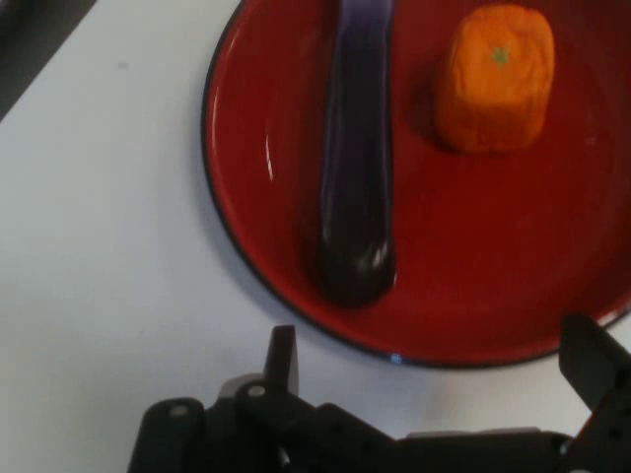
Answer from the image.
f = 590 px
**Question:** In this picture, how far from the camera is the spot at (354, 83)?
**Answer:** ~293 mm.

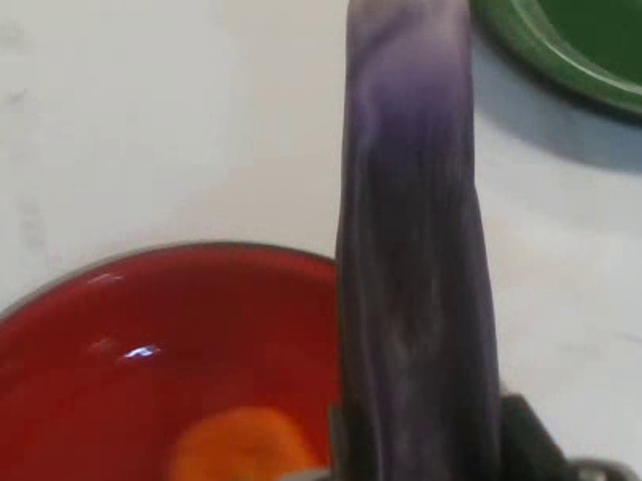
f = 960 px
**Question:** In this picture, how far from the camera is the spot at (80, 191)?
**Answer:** ~407 mm.

